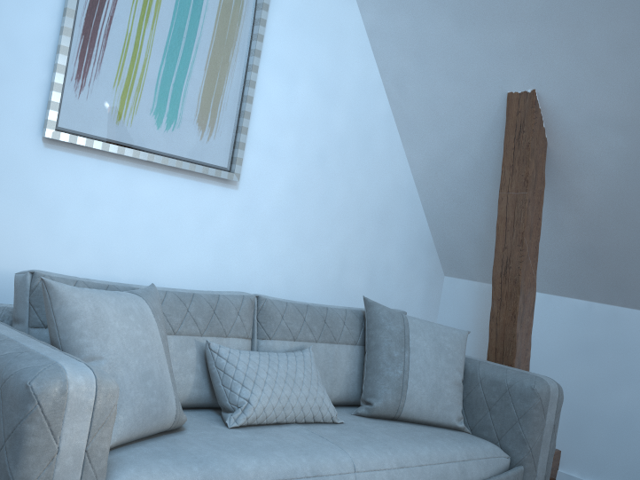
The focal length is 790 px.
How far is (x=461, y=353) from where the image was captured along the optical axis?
3.41 metres

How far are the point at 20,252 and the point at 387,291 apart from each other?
7.19ft

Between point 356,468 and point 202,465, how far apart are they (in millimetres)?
611

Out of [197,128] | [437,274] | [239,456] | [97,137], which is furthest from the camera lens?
[437,274]

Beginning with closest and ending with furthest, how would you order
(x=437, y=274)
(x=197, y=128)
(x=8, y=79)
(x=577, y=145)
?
(x=8, y=79)
(x=197, y=128)
(x=577, y=145)
(x=437, y=274)

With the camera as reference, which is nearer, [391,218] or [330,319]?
[330,319]

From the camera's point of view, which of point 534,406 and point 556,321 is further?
point 556,321

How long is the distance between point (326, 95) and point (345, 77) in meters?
0.16

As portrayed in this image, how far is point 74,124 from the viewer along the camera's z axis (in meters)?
3.03

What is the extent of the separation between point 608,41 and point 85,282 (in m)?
2.32

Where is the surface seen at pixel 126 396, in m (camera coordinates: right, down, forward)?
(-0.54, 0.44, 2.18)

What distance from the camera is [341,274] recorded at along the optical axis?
4.23 meters

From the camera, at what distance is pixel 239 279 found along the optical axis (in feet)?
12.3

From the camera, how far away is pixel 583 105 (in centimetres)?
356

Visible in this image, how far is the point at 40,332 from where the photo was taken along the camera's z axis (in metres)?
2.38

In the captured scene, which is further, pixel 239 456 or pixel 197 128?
pixel 197 128

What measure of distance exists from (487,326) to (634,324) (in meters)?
0.84

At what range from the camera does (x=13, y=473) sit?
1.71 m

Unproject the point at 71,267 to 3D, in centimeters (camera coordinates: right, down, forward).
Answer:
(-100, 11, 312)

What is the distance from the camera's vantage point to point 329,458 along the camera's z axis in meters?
2.54

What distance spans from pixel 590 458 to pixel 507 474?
115 cm

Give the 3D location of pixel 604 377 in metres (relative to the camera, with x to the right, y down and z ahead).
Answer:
(1.45, 0.70, 4.10)

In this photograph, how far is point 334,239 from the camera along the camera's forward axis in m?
4.16
